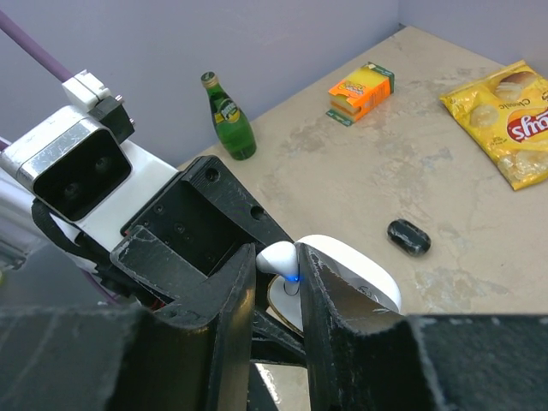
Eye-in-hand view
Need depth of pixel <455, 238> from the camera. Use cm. Somewhere near 49.8 cm.
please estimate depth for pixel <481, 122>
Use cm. 57.7 cm, roughly.
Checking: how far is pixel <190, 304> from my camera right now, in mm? Its depth is about 81 mm.
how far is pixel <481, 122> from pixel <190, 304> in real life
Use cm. Straight line: 64.3 cm.
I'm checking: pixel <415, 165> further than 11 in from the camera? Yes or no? Yes.
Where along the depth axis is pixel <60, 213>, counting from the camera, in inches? Estimated at 6.2 in.
